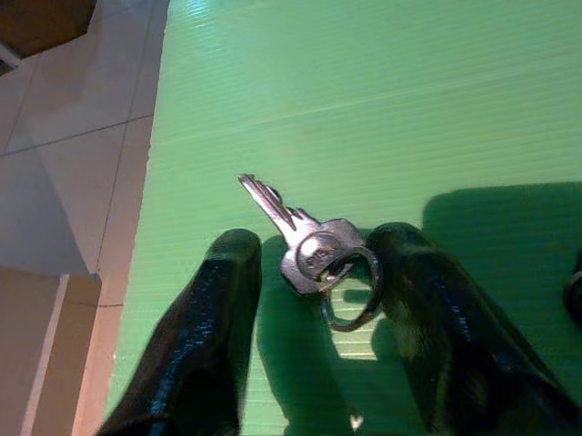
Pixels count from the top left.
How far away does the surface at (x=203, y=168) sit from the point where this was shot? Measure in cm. 14.1 centimetres.
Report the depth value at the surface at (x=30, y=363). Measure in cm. 72.8 centimetres.
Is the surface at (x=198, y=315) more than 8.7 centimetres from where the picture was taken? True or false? False.
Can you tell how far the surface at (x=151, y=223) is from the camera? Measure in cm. 13.8 centimetres.
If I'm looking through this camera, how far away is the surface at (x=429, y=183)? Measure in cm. 11.6 centimetres.
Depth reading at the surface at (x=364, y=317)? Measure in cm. 9.7 centimetres.
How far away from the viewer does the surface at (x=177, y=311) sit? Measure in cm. 6.7 centimetres.
